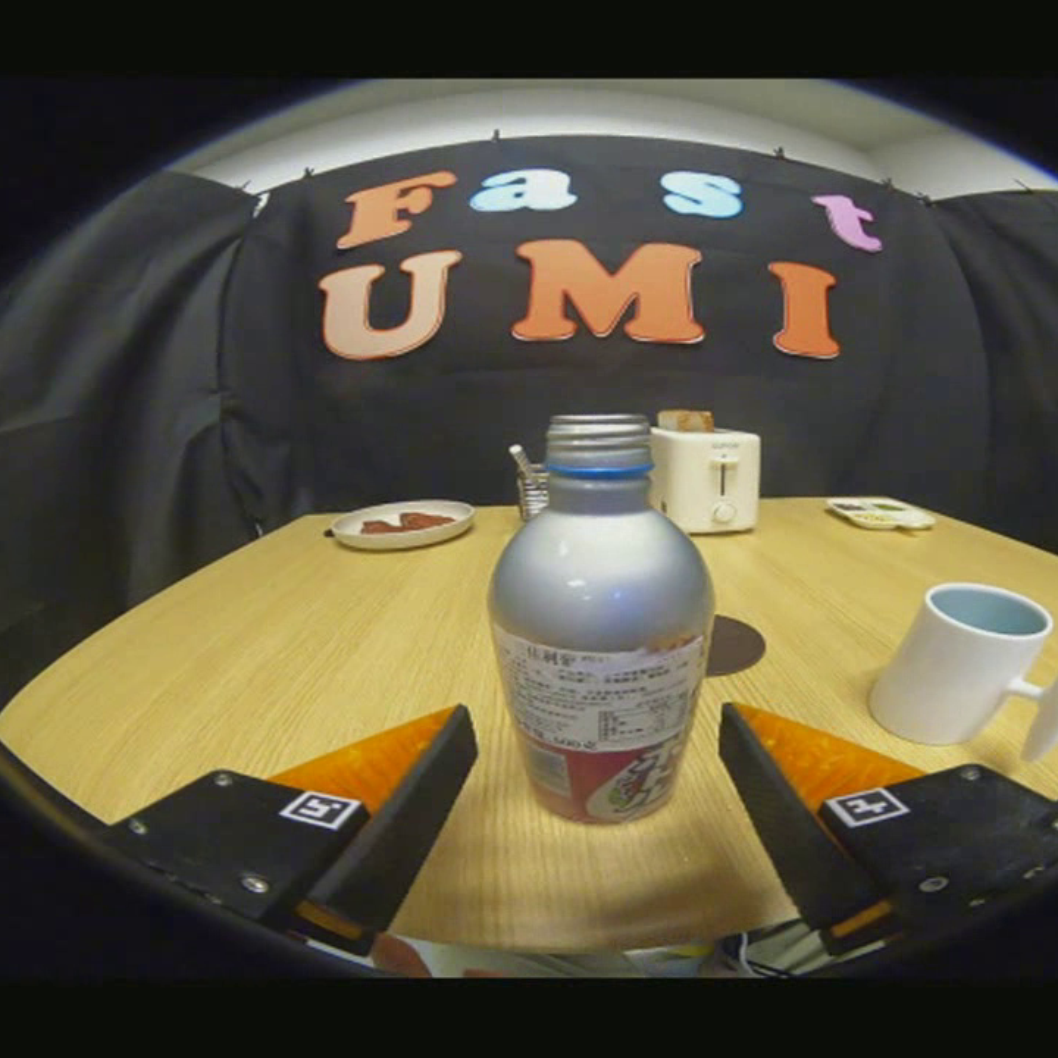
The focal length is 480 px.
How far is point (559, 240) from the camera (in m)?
0.652
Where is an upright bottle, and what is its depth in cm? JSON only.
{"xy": [600, 634], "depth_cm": 12.2}
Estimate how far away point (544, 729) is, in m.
0.141
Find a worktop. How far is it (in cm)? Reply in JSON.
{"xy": [278, 645], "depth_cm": 30.8}
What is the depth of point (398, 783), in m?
0.094
